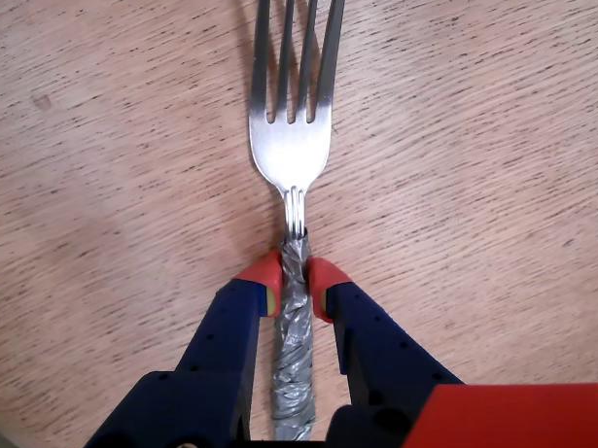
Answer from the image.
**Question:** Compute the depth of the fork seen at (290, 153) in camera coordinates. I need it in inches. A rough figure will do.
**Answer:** Its depth is about 7 in.

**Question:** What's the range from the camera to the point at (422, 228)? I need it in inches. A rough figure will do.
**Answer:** 8 in from the camera.

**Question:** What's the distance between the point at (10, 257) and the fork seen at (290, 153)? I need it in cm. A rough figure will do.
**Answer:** Just about 9 cm.

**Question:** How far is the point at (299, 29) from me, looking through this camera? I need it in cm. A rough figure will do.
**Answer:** Its depth is about 17 cm.

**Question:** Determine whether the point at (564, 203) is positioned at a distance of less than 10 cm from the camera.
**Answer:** nope

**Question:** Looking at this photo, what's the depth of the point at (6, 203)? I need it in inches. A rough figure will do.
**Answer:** Maybe 7 in.

